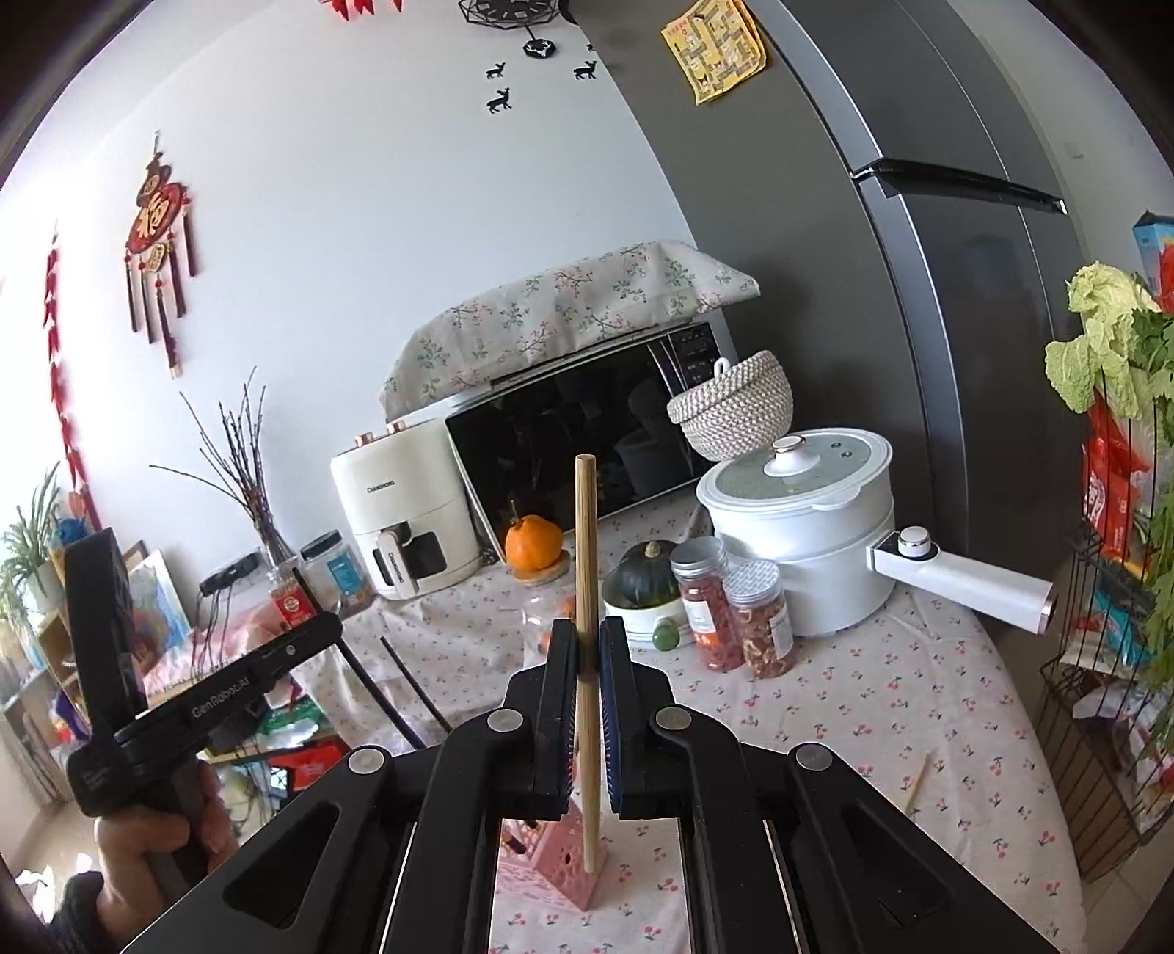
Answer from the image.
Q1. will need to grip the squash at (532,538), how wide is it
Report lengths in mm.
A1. ~76 millimeters

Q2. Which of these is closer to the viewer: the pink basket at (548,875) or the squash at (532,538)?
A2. the pink basket

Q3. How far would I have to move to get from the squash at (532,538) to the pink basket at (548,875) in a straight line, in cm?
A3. ~41.2 centimeters

